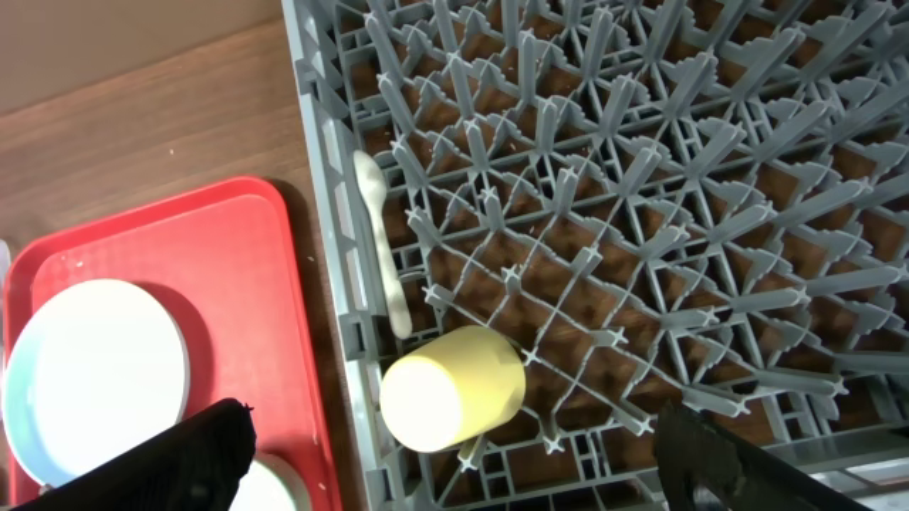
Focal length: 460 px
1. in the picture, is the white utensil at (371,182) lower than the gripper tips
No
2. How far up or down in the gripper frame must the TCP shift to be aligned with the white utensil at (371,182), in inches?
Down 1.2 inches
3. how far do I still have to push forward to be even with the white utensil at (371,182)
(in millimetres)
292 millimetres
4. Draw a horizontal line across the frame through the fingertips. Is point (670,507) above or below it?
Below
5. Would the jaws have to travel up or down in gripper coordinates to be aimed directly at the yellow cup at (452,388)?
Down
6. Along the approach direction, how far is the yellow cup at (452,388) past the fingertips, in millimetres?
141 millimetres
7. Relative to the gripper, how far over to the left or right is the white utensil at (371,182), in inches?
Left 2.6 inches
